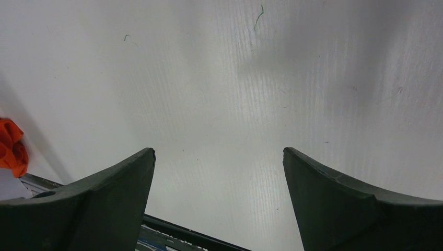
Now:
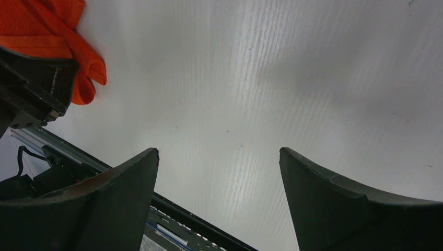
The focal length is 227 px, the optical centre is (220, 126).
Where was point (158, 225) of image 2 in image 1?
[166, 247]
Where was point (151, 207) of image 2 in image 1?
[155, 231]
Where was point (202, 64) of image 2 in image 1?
[148, 102]
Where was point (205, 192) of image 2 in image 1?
[190, 206]
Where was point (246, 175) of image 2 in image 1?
[212, 184]
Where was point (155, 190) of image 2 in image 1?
[153, 214]
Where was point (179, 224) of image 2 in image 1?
[181, 241]
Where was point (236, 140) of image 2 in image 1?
[193, 156]
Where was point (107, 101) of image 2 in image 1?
[93, 147]
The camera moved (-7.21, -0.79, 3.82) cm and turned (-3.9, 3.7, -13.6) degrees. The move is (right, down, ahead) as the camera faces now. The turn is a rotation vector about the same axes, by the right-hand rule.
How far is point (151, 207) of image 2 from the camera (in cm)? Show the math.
Same point in image 1: (155, 231)
Lens distortion: small
With the camera's turn undone = (155, 231) rotated by (3.9, -3.7, 13.6) degrees = (120, 195)
Shift in x = 120 - 151 = -31 px
Pixels from centre = 120 - 220 = -100 px
Depth = (focal length * move right - pixels from centre * move ahead) / shift = (227 * (-7.21) - (-100) * 3.82) / (-31) = (-1636.67 - (-382)) / (-31) = -1254.67 / (-31) = 40.5 cm
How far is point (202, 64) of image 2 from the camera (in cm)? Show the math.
Same point in image 1: (148, 102)
Lens distortion: small
With the camera's turn undone = (148, 102) rotated by (3.9, -3.7, 13.6) degrees = (141, 67)
Shift in x = 141 - 202 = -61 px
Pixels from centre = 141 - 220 = -79 px
Depth = (focal length * move right - pixels from centre * move ahead) / shift = (227 * (-7.21) - (-79) * 3.82) / (-61) = (-1636.67 - (-301.78)) / (-61) = -1334.89 / (-61) = 21.9 cm
